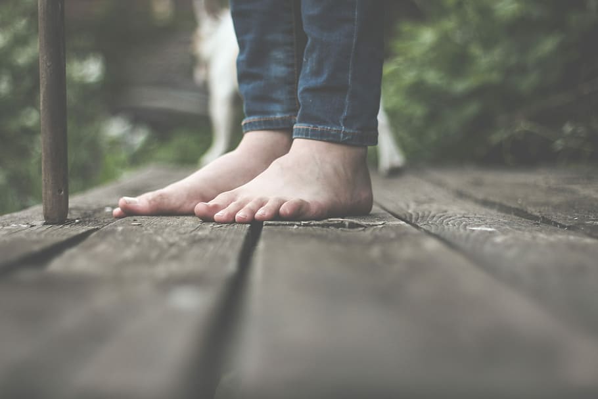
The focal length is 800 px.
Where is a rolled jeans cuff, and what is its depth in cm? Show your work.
Position in the image: (335, 135)
Opposite edges: (293, 130), (377, 139)
Apparent size = sqrt((377 - 293)^2 + (139 - 130)^2) = 84 px
Real size: about 9.9 cm
Distance = focal length * real size / apparent size = 800 * 9.9 / 84 = 94.3 cm
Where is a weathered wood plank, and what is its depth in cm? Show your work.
Position in the image: (156, 250)
Opposite edges: (48, 265), (241, 244)
Apparent size = sqrt((241 - 48)^2 + (265 - 244)^2) = 194 px
Real size: about 17.5 cm
Distance = focal length * real size / apparent size = 800 * 17.5 / 194 = 72.2 cm
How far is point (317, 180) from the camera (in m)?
0.920
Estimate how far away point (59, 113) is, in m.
0.874
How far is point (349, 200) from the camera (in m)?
0.934
